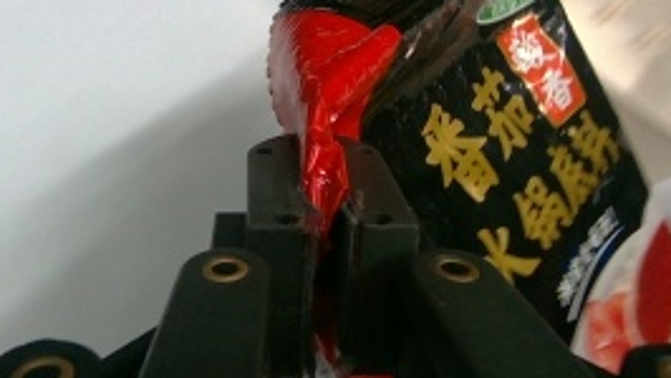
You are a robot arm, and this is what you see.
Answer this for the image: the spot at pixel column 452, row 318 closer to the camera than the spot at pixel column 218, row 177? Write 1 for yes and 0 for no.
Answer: 1
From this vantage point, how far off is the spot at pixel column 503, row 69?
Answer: 14.9 cm.
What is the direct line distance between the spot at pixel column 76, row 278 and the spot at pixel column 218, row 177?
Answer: Just about 6.2 cm.
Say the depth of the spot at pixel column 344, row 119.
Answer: Roughly 9.9 cm from the viewpoint.
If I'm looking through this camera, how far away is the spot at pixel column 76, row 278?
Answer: The spot at pixel column 76, row 278 sits about 16.6 cm away.
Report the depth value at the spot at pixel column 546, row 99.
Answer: The camera is 15.5 cm from the spot at pixel column 546, row 99.
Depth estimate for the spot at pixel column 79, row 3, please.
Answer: Roughly 22.1 cm.
